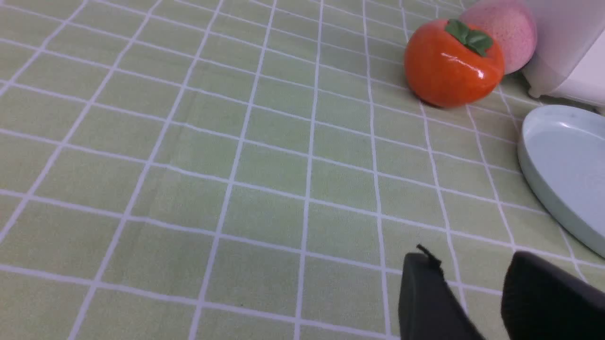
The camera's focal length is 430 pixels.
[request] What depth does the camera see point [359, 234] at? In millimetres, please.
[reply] 249 millimetres
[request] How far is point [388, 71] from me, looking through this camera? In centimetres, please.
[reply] 38.7 centimetres
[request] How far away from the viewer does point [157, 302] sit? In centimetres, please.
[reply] 18.7 centimetres
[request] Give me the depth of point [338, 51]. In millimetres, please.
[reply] 385 millimetres
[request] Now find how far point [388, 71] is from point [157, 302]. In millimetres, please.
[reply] 287 millimetres
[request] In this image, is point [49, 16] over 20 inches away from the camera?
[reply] no
